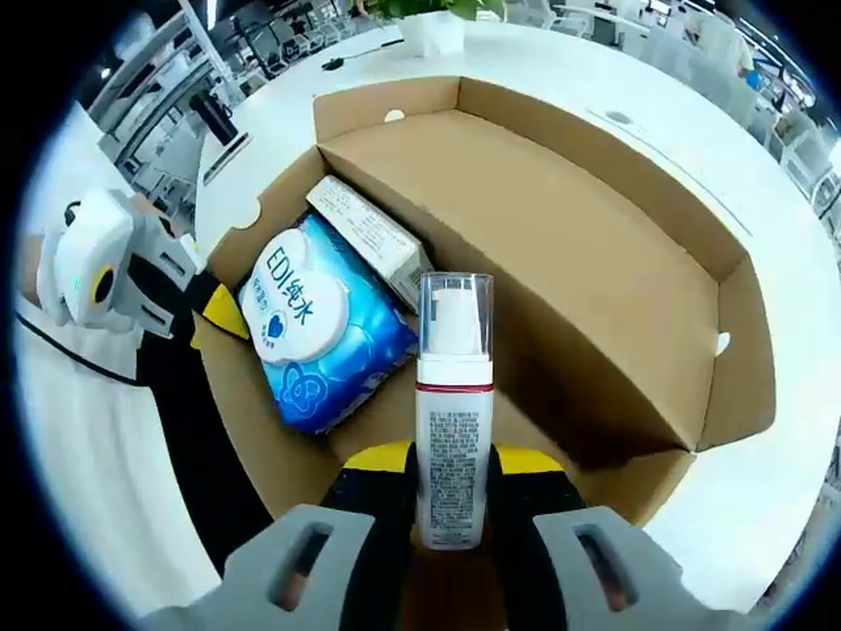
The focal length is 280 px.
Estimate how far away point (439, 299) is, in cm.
9.8
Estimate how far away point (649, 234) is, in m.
0.142
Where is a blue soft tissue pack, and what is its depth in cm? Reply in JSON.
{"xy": [331, 334], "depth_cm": 14.5}
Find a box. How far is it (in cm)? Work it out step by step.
Position in the image: (389, 249)
Endpoints: (361, 255), (394, 222)
Size in pixels = sqrt((394 - 361)^2 + (255 - 222)^2) = 47 px
Real size ≈ 2.7 cm
Distance = focal length * real size / size in pixels = 280 * 2.7 / 47 = 16.1 cm
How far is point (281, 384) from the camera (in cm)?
15.2
